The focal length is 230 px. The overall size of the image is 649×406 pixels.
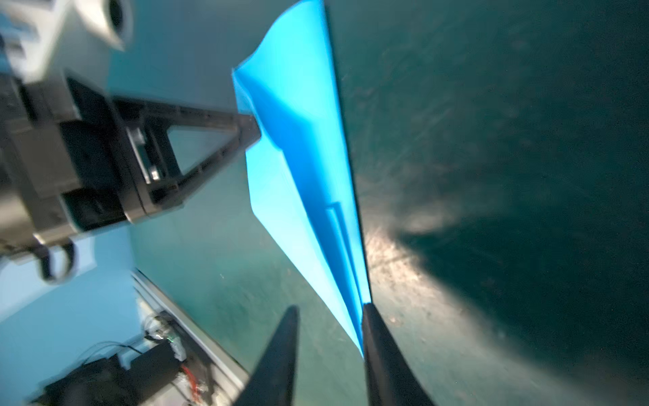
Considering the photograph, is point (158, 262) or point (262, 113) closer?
point (262, 113)

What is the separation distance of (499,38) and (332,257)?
11.9 centimetres

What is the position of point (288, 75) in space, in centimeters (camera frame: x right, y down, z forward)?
(-2.3, -6.4, 13.8)

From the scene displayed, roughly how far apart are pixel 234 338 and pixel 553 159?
11.90 inches

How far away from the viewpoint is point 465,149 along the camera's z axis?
89mm

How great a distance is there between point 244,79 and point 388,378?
177 mm

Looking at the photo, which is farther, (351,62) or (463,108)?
(351,62)

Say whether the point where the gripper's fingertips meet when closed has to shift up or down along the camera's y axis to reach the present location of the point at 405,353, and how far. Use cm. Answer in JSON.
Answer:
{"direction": "down", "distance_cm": 3.1}

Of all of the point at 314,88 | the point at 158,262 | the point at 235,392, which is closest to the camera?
the point at 314,88

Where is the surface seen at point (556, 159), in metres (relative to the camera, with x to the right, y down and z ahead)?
(0.075, -0.009, 0.074)

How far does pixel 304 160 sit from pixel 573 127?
11.3 cm

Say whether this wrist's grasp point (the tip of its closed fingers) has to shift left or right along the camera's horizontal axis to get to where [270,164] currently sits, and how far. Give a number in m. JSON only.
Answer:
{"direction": "left", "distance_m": 0.039}

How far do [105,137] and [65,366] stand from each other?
687mm

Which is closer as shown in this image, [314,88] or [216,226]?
[314,88]

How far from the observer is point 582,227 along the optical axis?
0.239 feet

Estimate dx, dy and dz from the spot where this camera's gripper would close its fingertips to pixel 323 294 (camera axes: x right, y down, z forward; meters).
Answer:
(-0.001, 0.016, 0.057)

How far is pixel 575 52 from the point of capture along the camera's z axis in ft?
0.223

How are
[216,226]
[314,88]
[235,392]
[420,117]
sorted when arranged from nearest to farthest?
[420,117] → [314,88] → [216,226] → [235,392]

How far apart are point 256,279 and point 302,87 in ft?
0.514

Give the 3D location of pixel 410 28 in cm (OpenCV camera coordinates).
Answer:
(3.5, -6.2, 9.4)

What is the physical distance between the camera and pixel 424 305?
11.0 cm

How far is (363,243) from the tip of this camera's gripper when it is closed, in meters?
0.044

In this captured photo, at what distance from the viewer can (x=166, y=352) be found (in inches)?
13.46

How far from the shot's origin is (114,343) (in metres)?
0.542

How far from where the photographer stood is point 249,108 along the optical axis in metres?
0.161

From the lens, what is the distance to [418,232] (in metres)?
0.106

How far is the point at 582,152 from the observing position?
0.070 metres
